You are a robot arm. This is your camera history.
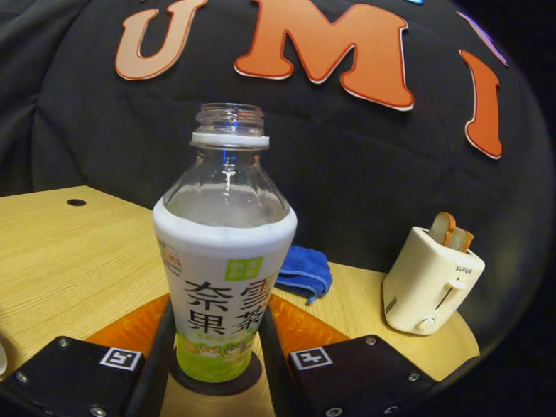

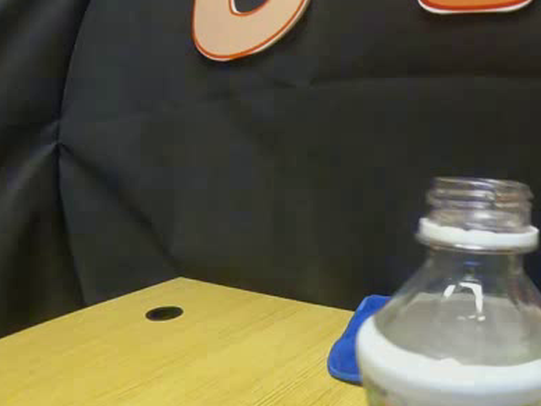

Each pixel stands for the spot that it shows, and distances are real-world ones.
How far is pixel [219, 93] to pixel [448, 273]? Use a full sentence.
The estimated distance from pixel [448, 273] to pixel [219, 93] is 53.1 cm.
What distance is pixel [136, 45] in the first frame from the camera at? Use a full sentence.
The distance between the lens and pixel [136, 45] in the first frame is 33.1 cm.
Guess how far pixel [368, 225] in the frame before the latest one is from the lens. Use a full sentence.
The camera is separated from pixel [368, 225] in the frame before the latest one by 43.3 cm.
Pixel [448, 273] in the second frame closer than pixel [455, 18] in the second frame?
yes
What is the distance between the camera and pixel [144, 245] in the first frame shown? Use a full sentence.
In camera coordinates, pixel [144, 245] in the first frame shown has a depth of 32.6 cm.
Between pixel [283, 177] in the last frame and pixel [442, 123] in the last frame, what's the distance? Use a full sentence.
A straight line from pixel [283, 177] in the last frame to pixel [442, 123] in the last frame would be 20.5 cm long.
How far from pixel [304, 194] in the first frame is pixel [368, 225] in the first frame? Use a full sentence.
The actual distance between pixel [368, 225] in the first frame and pixel [304, 194] in the first frame is close to 15.0 cm.
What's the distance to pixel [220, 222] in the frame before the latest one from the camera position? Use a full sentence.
Pixel [220, 222] in the frame before the latest one is at a depth of 6.5 cm.
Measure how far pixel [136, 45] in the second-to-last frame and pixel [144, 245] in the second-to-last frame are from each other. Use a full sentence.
The straight-line distance between pixel [136, 45] in the second-to-last frame and pixel [144, 245] in the second-to-last frame is 53.9 cm.
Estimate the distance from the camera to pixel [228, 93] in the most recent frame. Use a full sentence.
Seen from the camera, pixel [228, 93] in the most recent frame lies at a depth of 56.6 cm.
